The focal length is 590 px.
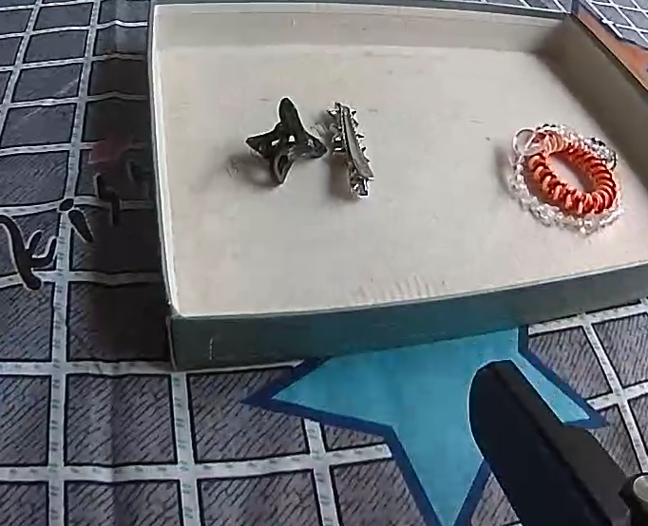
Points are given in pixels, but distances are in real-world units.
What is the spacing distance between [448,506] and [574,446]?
0.384 ft

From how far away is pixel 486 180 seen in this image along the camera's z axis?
28.7 cm

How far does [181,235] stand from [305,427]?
9.3 centimetres

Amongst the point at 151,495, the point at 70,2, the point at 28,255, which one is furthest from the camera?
the point at 70,2

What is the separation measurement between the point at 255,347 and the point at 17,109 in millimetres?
191

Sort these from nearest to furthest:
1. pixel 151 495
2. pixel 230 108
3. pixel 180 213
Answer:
pixel 151 495 < pixel 180 213 < pixel 230 108

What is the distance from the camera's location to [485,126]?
0.316 meters

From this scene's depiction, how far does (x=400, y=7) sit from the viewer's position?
1.105 ft

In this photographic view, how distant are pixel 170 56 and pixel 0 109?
102 millimetres

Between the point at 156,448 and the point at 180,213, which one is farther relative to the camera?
the point at 180,213

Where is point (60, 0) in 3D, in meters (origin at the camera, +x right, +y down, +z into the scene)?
(-0.179, -0.181, 0.346)

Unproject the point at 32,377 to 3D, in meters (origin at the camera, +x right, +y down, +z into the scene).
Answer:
(-0.101, 0.043, 0.187)

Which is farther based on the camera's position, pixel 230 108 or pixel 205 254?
pixel 230 108

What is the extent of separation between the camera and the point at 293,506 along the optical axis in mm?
178

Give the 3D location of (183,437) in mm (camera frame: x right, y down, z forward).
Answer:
(-45, 59, 186)

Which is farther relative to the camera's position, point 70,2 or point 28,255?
point 70,2

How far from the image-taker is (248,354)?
0.654 ft

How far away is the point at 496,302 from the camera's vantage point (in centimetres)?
20.8

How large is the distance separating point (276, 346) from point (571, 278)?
0.372 feet

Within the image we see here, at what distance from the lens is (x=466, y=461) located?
0.198 meters

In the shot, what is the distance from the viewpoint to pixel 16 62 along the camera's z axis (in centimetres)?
29.7

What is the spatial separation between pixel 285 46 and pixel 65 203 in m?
0.171

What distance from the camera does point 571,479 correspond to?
0.077 meters
